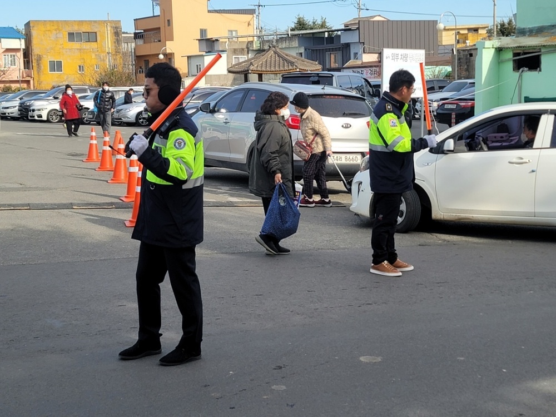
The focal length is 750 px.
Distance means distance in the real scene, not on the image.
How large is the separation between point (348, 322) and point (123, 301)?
6.31 feet

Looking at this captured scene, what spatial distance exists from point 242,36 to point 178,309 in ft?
170

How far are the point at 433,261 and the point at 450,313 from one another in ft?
6.30

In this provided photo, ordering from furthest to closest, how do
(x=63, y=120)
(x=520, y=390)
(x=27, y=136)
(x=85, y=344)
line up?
1. (x=63, y=120)
2. (x=27, y=136)
3. (x=85, y=344)
4. (x=520, y=390)

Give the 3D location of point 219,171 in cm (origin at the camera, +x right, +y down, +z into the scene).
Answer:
(-126, -79, 1608)

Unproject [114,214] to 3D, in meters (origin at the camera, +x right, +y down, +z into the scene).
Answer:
(-2.27, 0.09, 10.41)

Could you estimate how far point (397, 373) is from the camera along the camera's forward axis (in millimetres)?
4586

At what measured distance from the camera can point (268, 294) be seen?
21.2 ft

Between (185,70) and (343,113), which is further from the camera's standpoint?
(185,70)

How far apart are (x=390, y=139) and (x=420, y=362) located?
2593 millimetres

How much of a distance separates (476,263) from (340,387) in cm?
372

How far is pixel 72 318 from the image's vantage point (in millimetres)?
5781

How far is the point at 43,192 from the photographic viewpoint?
12500 millimetres

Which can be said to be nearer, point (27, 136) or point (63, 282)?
point (63, 282)

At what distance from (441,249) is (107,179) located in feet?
25.4

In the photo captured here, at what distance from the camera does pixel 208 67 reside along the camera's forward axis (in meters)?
4.73

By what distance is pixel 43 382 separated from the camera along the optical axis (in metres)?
4.48

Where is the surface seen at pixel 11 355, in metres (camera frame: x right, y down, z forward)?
(-1.77, 0.97, 4.97)

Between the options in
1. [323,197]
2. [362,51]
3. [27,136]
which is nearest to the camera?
[323,197]

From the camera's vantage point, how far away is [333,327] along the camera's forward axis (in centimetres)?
556

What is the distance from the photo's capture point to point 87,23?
7512cm

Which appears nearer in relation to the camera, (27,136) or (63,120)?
(27,136)

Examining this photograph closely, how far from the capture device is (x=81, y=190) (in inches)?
498
